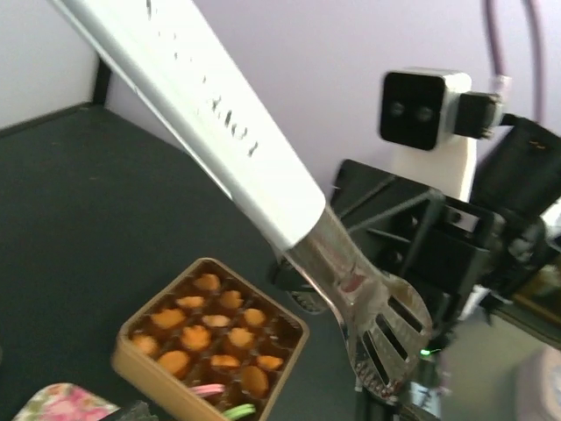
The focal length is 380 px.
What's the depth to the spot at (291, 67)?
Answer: Seen from the camera, the spot at (291, 67) lies at a depth of 29.7 inches.
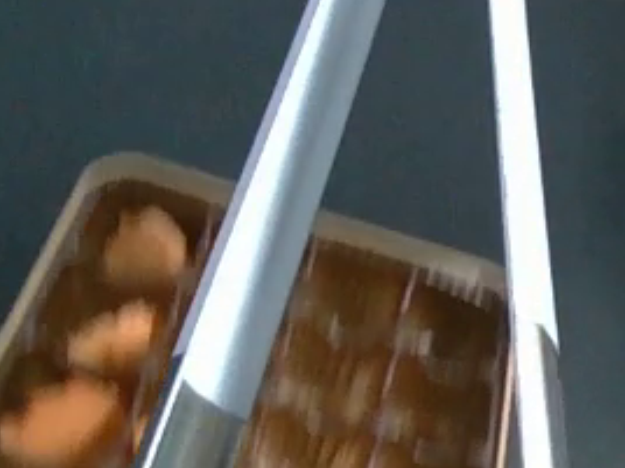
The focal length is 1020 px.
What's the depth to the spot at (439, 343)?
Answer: Seen from the camera, the spot at (439, 343) lies at a depth of 16.6 inches.
